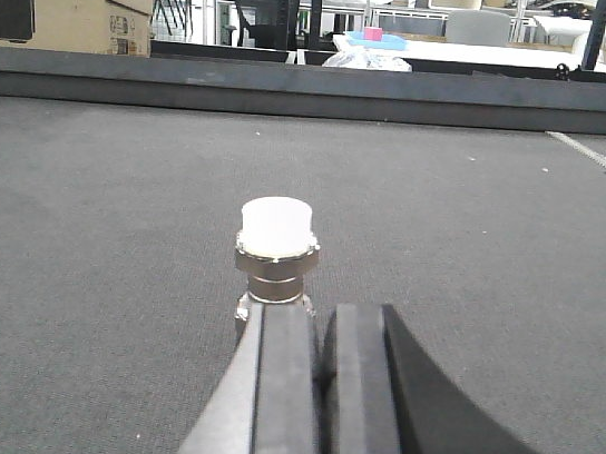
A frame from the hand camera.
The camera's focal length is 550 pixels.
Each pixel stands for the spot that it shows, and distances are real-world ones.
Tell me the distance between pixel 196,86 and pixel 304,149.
25.3 cm.
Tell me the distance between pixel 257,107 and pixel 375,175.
31.1 cm.
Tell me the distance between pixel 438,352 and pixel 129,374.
19.0 cm.
